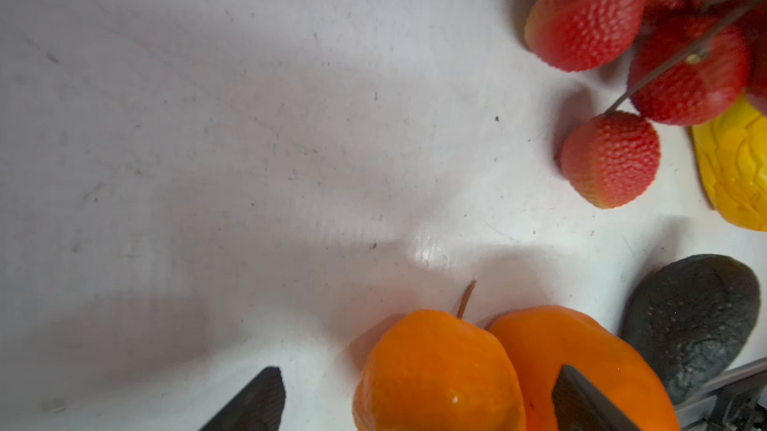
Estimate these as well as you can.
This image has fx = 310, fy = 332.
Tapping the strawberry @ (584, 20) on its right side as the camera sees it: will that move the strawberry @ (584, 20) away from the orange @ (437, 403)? no
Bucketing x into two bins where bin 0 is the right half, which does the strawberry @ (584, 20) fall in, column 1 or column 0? column 0
